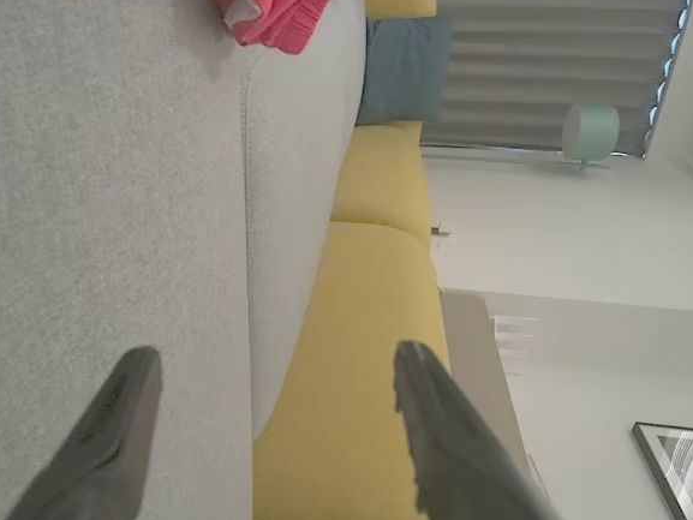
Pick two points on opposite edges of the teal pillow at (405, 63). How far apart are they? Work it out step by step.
True size ≈ 42.8 cm
Edge pixels: (399, 119), (410, 19)
Size in the image = sqrt((410 - 399)^2 + (119 - 19)^2) = 101 px
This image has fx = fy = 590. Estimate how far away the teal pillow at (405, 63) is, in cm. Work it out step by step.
Depth = focal length * true size / size in the image = 590 * 42.8 / 101 = 250.0 cm
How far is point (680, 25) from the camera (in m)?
3.206
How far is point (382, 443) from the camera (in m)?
0.943
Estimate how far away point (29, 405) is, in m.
0.170
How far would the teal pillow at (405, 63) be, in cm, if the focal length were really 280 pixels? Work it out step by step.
Depth = focal length * true size / size in the image = 280 * 42.8 / 101 = 118.7 cm
